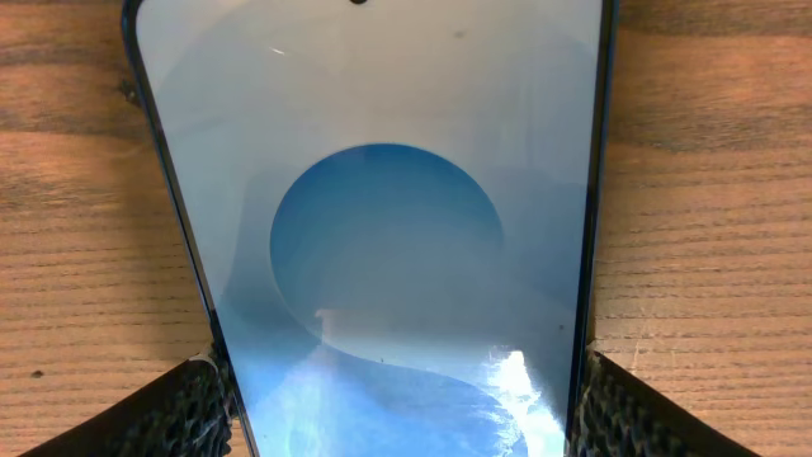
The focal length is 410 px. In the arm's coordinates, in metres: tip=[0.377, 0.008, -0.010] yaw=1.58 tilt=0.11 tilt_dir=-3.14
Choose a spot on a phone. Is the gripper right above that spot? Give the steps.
Phone: at (378, 126)
Where the gripper would land: (404, 374)
Error right in the picture ~ -0.004 m
Error up in the picture ~ 0.056 m
Picture right, in the arm's axes = (cos(yaw), sin(yaw)) = (cos(1.58), sin(1.58)) = (-0.009, 1.000)
Picture up, in the arm's axes = (-sin(yaw), cos(yaw)) = (-1.000, -0.009)
Move = error right * picture right + error up * picture up = -0.004 * (-0.009, 1.000) + 0.056 * (-1.000, -0.009) = (-0.056, -0.005) m
New position = tip + move = (0.377, 0.008) + (-0.056, -0.005) = (0.321, 0.003) m
Length of the move = sqrt((-0.056)**2 + (-0.005)**2) = 0.056 m
Lined up (within 0.02 m)? 0.056 >= 0.02, so no
